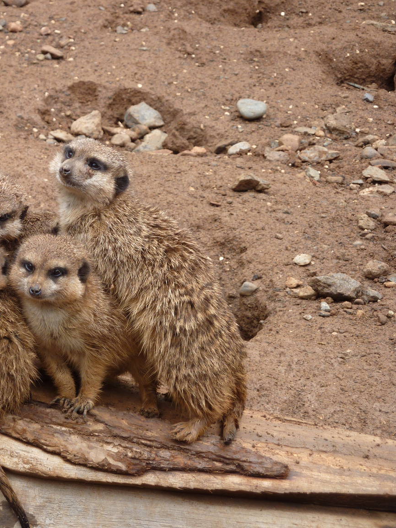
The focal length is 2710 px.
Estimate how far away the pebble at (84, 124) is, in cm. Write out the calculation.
Edge pixels: (70, 128), (102, 128)
True size ~ 4.9 cm
Size in the image = 102 - 70 = 32 px
Depth = focal length * true size / size in the image = 2710 * 4.9 / 32 = 415.0 cm
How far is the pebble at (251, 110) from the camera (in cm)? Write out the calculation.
Edge pixels: (237, 108), (267, 108)
True size ~ 4.4 cm
Size in the image = 267 - 237 = 30 px
Depth = focal length * true size / size in the image = 2710 * 4.4 / 30 = 397.5 cm
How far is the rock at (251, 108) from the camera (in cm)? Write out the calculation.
Edge pixels: (237, 108), (267, 108)
True size ~ 4.4 cm
Size in the image = 267 - 237 = 30 px
Depth = focal length * true size / size in the image = 2710 * 4.4 / 30 = 397.5 cm
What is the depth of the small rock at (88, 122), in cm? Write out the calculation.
Edge pixels: (70, 127), (101, 127)
True size ~ 4.9 cm
Size in the image = 101 - 70 = 31 px
Depth = focal length * true size / size in the image = 2710 * 4.9 / 31 = 428.4 cm
